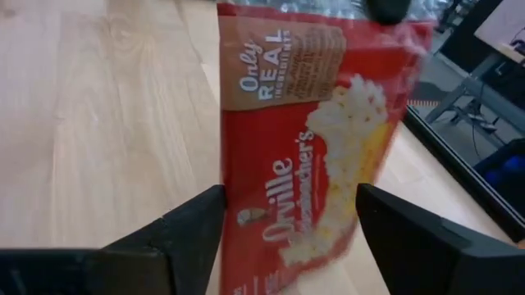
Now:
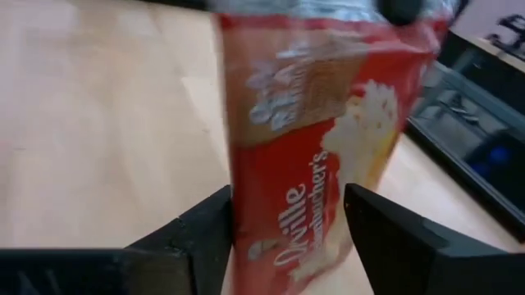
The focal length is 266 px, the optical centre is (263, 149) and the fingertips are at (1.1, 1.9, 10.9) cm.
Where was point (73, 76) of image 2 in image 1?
[104, 56]
